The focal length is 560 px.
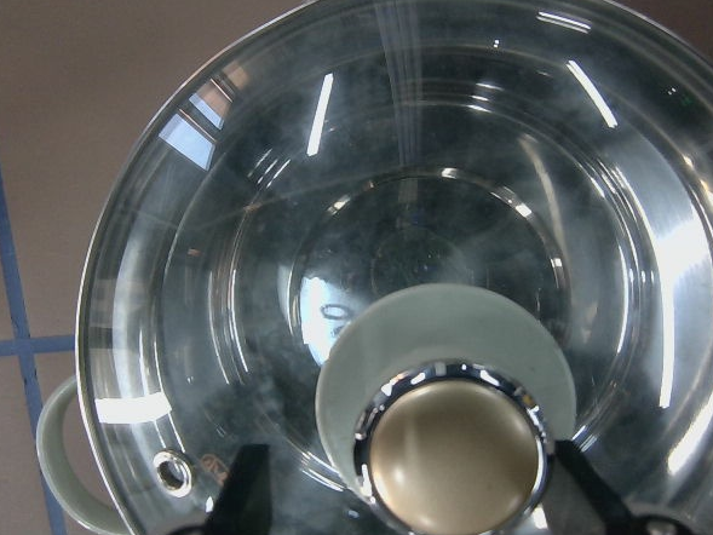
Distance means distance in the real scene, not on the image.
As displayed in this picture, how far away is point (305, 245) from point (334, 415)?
0.135 meters

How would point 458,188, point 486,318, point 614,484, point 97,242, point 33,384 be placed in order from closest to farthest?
1. point 486,318
2. point 97,242
3. point 614,484
4. point 458,188
5. point 33,384

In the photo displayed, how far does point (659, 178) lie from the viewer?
0.196 metres

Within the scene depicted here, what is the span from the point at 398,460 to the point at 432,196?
0.545 feet

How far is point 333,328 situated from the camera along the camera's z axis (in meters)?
0.285

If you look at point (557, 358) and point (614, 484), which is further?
point (614, 484)

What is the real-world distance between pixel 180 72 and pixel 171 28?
0.024 meters

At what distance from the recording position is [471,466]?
0.124 meters

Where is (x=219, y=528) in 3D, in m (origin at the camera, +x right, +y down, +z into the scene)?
(-0.027, 0.052, 0.113)

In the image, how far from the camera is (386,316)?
0.147 metres

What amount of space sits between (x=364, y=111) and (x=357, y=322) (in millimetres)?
108

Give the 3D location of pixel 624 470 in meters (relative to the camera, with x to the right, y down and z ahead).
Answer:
(0.109, 0.082, 0.226)

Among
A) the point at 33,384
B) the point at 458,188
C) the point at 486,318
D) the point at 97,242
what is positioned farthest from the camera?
the point at 33,384

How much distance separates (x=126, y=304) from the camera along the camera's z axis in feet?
0.645

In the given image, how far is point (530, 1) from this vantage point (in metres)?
0.165

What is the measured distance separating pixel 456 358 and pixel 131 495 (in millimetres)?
136

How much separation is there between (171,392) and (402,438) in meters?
0.117

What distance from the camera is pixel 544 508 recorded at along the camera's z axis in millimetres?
153

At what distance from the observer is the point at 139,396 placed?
202 millimetres

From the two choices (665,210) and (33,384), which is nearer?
(665,210)

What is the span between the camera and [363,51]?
0.616 ft

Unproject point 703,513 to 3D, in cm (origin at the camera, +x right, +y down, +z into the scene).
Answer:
(12.0, 8.6, 19.2)

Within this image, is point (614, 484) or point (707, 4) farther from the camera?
point (707, 4)
